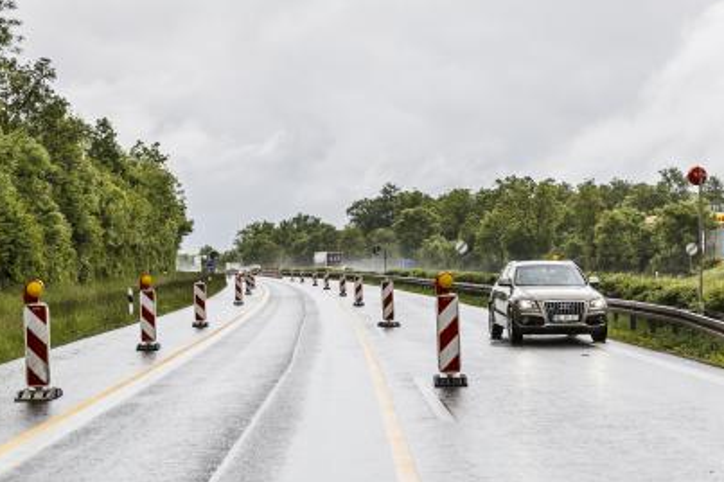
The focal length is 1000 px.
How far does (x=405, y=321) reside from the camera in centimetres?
2804

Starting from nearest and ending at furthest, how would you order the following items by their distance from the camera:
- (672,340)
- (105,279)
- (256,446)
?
(256,446) → (672,340) → (105,279)

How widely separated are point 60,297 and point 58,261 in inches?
491

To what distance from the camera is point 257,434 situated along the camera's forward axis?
9255mm

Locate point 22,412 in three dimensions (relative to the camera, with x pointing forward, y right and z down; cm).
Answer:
(1059, -370, 187)

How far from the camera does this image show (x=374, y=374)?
1439 cm

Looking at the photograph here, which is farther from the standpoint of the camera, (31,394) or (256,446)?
(31,394)

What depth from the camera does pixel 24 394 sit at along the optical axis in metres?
11.6

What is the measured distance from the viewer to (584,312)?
19.6m

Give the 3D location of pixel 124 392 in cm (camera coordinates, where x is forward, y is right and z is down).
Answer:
(1227, -297, 190)

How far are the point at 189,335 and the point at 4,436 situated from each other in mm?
13841

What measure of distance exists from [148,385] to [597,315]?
9.89 meters

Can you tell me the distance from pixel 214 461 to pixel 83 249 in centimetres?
5107

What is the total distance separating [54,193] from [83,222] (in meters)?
2.72

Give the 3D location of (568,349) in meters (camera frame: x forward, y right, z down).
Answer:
(18.66, 3.76, 2.01)

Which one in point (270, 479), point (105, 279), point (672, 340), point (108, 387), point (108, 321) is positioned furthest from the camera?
point (105, 279)

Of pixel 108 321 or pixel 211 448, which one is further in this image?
pixel 108 321

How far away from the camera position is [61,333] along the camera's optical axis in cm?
2319

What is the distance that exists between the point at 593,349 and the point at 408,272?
57666mm

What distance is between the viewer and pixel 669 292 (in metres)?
22.0

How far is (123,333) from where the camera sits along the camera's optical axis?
77.6 feet

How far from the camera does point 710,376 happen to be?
1411 cm
